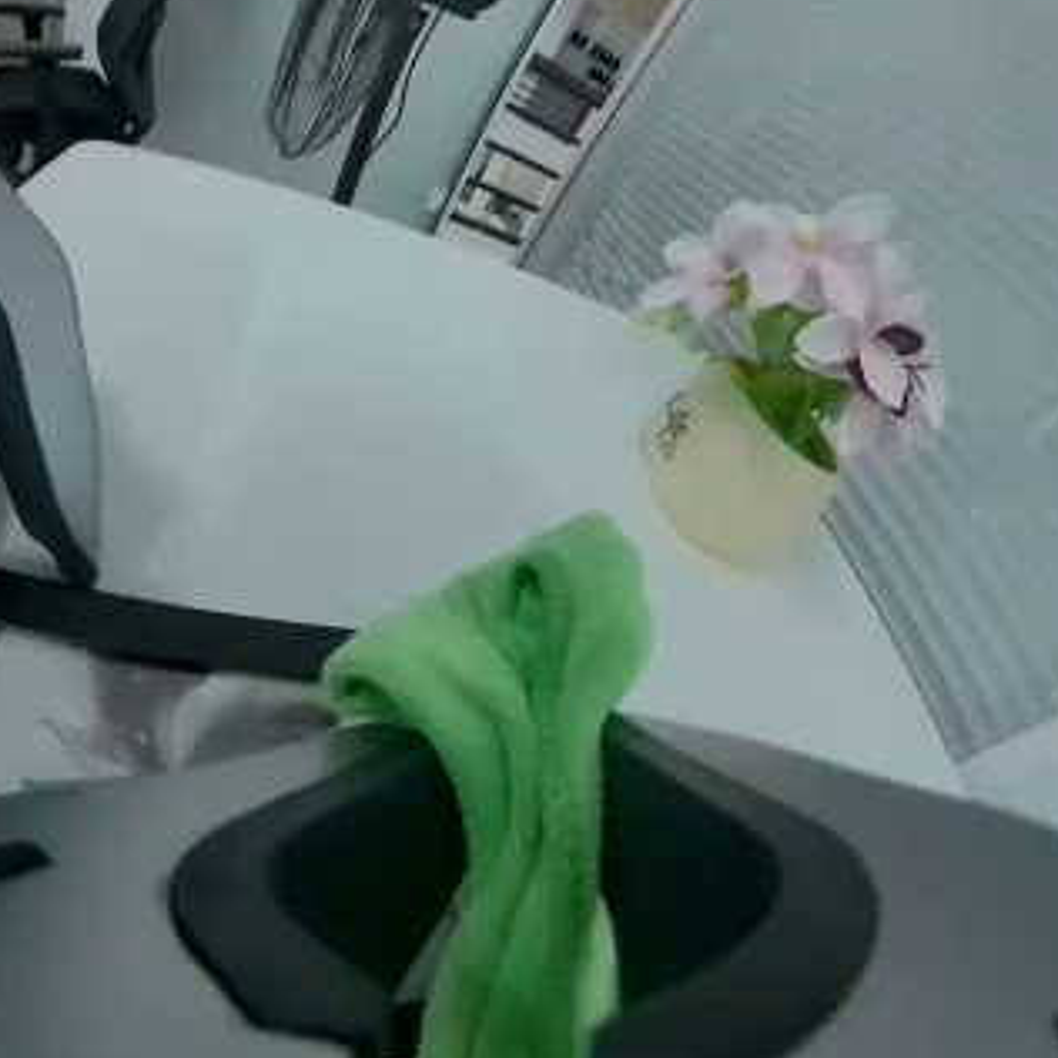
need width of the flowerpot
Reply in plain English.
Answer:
Probably around 7.4 centimeters.
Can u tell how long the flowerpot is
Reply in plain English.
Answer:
around 10.9 centimeters
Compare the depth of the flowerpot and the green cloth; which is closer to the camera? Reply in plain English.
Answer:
The green cloth, by the look of it.
